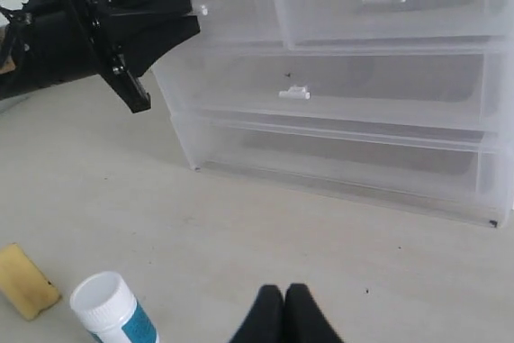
Question: With the camera turned upside down around its lens axis, which side of the bottle near (x=114, y=322) would the sponge be on, right or left?
Answer: Right.

Question: If a conveyor moved the bottle near (x=114, y=322) sideways until it reached the gripper, would it carry the bottle near (x=114, y=322) right or left in the camera image?
Answer: Right.

